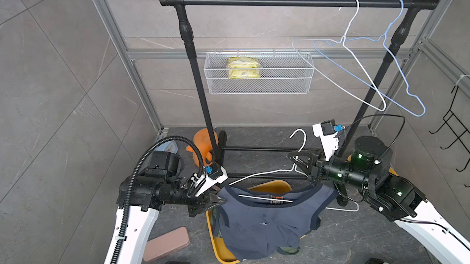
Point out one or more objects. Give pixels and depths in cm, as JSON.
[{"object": "dark grey tank top", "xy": [250, 224], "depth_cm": 75.0}, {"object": "plain green tank top", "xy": [289, 249], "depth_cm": 76.5}, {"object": "yellow item in basket", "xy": [239, 68], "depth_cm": 88.7}, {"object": "black clothes rack", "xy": [400, 35], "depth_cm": 57.7}, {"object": "orange plush toy", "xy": [201, 137], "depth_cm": 107.4}, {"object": "large yellow plastic tray", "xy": [224, 254], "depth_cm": 81.5}]
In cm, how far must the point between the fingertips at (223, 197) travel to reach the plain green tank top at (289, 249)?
31.7
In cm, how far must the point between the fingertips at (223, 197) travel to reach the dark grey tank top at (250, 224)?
17.1
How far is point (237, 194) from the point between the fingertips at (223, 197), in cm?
4.0
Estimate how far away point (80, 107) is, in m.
0.719
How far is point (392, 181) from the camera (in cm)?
46.9
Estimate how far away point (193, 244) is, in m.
0.842
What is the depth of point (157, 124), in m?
1.237
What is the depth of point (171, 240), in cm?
84.5
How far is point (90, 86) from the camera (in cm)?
76.2
